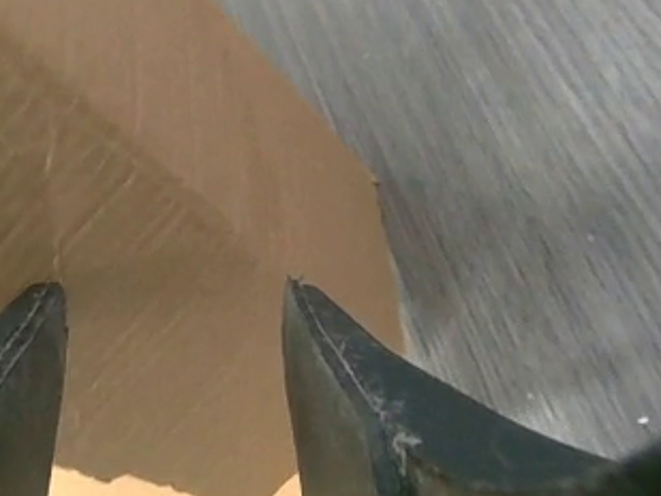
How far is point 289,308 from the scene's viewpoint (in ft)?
0.467

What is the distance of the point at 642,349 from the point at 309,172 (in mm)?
88

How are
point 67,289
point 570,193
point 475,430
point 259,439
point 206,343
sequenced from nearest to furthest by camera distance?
point 475,430 < point 67,289 < point 206,343 < point 259,439 < point 570,193

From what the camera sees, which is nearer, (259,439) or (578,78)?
(259,439)

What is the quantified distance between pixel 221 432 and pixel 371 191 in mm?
96

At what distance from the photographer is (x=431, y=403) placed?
3.72 inches

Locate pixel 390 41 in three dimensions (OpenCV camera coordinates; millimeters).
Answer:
(19, -67, 275)

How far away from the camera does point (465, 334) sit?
0.784ft

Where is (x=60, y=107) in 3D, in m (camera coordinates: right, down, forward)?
(-0.040, -0.021, 0.118)

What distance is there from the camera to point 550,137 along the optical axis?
0.238 m

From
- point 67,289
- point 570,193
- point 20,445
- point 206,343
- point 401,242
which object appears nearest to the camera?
point 20,445

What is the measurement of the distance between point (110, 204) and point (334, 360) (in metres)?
0.050

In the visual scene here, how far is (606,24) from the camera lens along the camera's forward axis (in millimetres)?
235

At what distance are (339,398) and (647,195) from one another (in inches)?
5.69

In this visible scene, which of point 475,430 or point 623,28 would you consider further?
point 623,28

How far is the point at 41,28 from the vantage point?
4.61 inches

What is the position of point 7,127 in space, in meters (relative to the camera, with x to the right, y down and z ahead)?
(-0.047, -0.017, 0.115)

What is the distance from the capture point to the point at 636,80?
0.748 ft

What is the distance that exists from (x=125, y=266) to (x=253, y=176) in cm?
4.0

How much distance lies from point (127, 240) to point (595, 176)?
13.5cm

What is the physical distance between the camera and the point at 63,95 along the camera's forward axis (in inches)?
4.61

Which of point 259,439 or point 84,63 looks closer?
point 84,63

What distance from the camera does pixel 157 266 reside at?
0.149m
